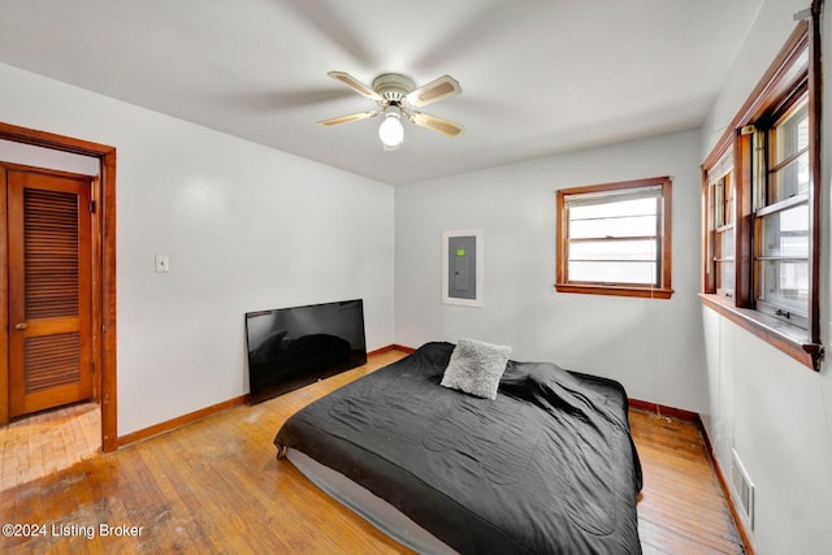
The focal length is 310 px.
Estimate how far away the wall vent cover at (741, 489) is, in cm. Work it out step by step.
Edge pixels: (732, 448), (752, 530)
Physical span ≈ 41.1 cm
Span in the image = √((752 - 732)² + (530 - 448)²) = 84 px
Depth = focal length · physical span / span in the image = 310 · 41.1 / 84 = 151.7 cm
